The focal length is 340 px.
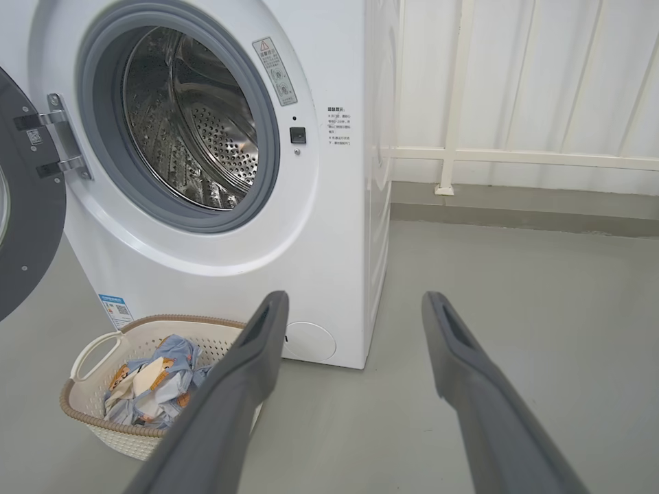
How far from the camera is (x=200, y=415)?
0.200 ft

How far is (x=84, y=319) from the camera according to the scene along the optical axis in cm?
85.7

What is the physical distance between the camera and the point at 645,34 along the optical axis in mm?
871

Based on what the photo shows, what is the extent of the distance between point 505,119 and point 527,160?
0.156 meters

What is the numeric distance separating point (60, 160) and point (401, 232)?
90.8 centimetres

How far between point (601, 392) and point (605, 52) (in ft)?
3.127

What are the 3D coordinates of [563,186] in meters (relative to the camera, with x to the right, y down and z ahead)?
(0.861, -0.221, 1.205)

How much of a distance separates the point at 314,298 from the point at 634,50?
1.156 m

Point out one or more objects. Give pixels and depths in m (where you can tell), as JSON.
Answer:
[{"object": "white railing", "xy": [592, 162], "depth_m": 1.042}, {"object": "basket", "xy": [105, 412]}, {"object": "low kerb", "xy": [558, 220], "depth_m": 1.090}]

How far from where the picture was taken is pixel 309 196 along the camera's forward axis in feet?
1.630

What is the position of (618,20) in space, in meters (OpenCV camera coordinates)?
(0.808, -0.635, 0.876)

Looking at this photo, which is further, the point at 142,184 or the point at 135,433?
the point at 142,184

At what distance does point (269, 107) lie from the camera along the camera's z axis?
450mm

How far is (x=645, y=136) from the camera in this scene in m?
0.997

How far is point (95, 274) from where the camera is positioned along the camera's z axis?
693 mm

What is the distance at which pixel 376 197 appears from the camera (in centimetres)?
57.5

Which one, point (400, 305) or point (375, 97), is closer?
point (375, 97)

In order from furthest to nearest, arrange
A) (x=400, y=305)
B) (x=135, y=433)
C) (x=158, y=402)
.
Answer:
(x=400, y=305) > (x=158, y=402) > (x=135, y=433)
